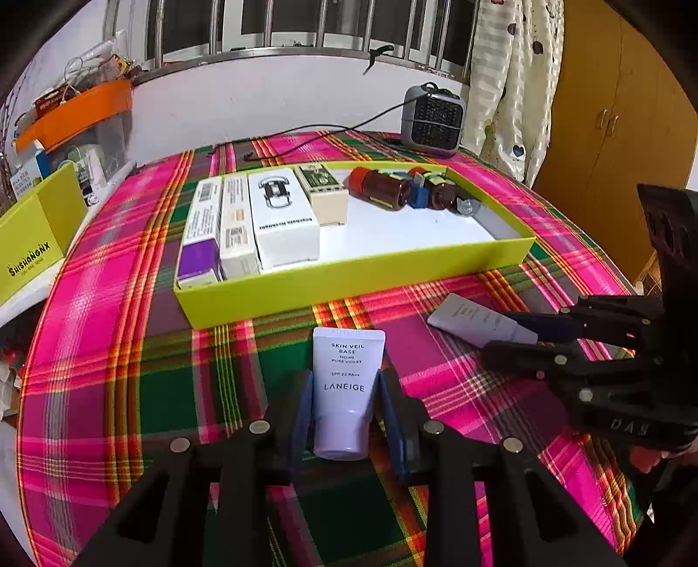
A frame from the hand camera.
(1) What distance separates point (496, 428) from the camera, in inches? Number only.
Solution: 4.8
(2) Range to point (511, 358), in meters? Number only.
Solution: 0.129
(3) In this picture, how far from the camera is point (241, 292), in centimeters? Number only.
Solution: 13.5
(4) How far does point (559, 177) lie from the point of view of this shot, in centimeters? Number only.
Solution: 75.7
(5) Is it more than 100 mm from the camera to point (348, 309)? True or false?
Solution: true
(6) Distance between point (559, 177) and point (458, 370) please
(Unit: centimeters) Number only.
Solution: 118.2
